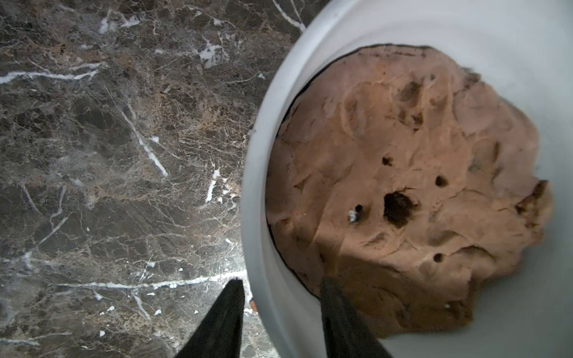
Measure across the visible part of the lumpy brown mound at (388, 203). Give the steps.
True span ≈ 14.7 cm
Edges: (312, 292), (489, 86)
Span in the image = √((489 − 312)² + (292 − 86)²) = 272 px
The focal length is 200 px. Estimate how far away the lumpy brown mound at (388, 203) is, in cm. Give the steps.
Distance = focal length × true span ÷ span in the image = 200 × 14.7 ÷ 272 = 10.8 cm
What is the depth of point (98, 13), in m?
0.224
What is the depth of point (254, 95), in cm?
24.0
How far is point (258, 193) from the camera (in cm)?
7.5
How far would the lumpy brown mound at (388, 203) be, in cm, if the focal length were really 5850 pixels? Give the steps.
Distance = focal length × true span ÷ span in the image = 5850 × 14.7 ÷ 272 = 316.2 cm
